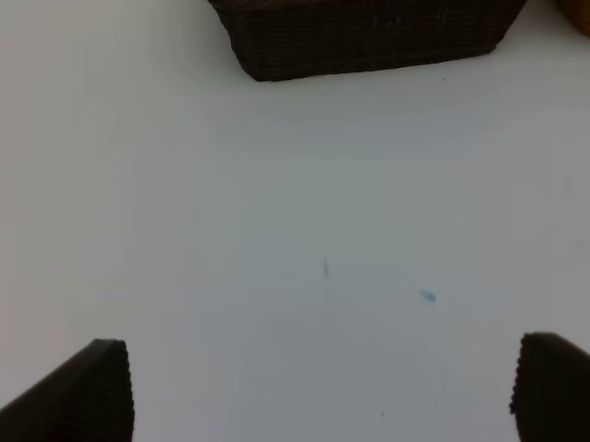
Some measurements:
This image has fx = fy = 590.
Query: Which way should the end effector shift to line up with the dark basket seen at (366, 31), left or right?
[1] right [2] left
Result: 1
